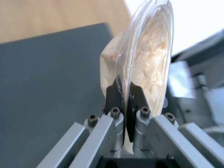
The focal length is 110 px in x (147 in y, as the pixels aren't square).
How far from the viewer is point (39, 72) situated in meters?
0.23

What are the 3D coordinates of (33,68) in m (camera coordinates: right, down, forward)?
(-0.151, -0.023, 0.218)

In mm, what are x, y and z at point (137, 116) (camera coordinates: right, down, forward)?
(22, 20, 97)

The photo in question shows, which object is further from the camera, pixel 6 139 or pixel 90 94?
pixel 90 94

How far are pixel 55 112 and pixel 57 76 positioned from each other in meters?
0.06

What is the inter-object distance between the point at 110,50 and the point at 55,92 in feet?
0.51

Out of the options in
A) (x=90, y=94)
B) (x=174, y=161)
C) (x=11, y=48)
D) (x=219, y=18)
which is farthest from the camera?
(x=219, y=18)

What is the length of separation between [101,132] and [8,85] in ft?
0.65

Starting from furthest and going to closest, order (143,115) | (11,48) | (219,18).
1. (219,18)
2. (11,48)
3. (143,115)

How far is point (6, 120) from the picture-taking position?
6.81 inches

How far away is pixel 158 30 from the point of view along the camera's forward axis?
16.7cm

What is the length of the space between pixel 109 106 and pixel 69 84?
18.9cm

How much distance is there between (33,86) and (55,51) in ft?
0.27

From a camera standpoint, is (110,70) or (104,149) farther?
(110,70)

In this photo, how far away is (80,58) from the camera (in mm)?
313

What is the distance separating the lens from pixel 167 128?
0.246 ft

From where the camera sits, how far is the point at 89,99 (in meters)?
0.30

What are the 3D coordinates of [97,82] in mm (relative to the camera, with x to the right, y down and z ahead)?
(-40, -6, 337)

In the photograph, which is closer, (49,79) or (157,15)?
(157,15)

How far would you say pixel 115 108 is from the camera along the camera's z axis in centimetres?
10.2

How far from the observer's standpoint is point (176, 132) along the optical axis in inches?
2.86

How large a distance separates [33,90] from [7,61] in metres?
0.05

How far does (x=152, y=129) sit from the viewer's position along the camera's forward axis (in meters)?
0.09
